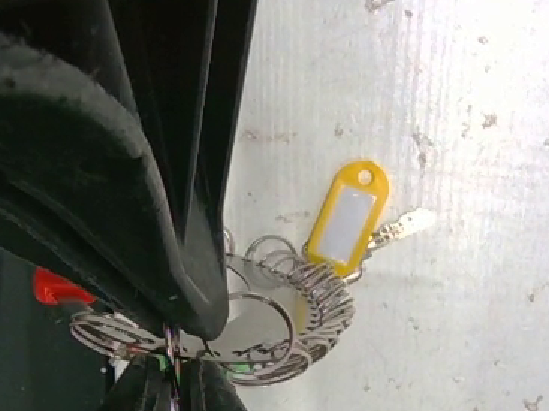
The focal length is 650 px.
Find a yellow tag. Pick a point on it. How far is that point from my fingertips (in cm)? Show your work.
Where the fingertips would meet: at (173, 368), depth ≈ 14.9 cm
Yellow tag: at (356, 199), depth ≈ 26.4 cm
Ahead = object depth − fingertip depth = 26.4 − 14.9 = 11.5 cm
Right of the fingertips ≈ 7.2 cm
Down from the fingertips ≈ -5.4 cm
Straight-line distance = √(ahead² + right² + down²) = √(11.5² + 7.2² + (-5.4)²) = 14.6 cm
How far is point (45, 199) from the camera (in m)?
0.092
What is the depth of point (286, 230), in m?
0.272
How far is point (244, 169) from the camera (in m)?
0.271
